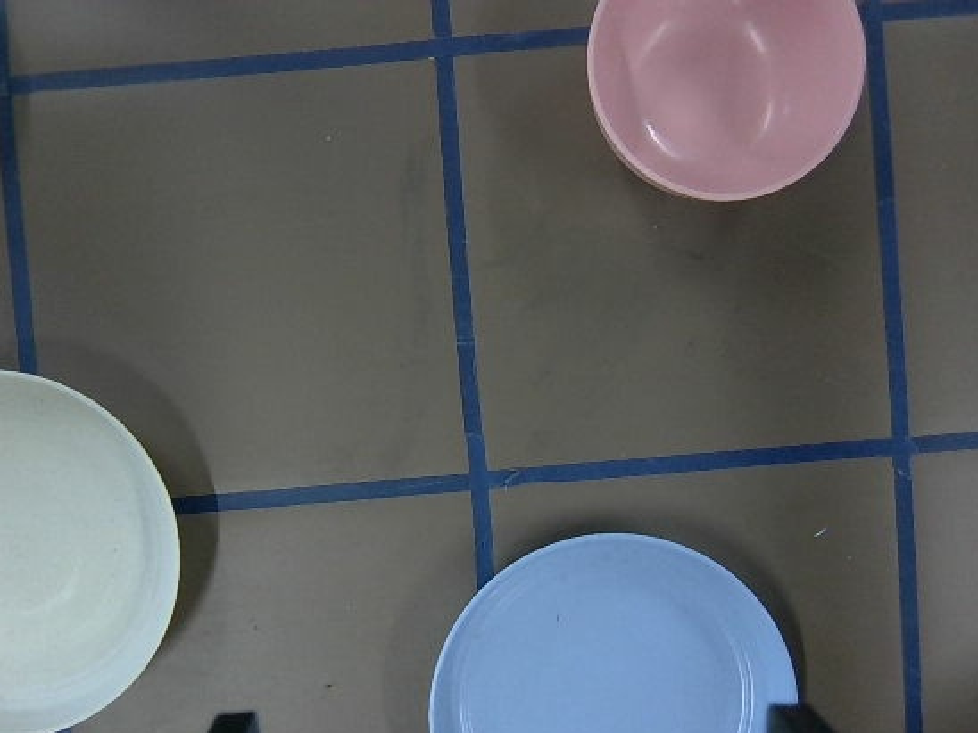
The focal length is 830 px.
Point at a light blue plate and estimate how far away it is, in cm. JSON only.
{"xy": [613, 698], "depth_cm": 47.3}
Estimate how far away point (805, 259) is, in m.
0.465
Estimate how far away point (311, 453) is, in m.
0.467
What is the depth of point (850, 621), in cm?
47.4
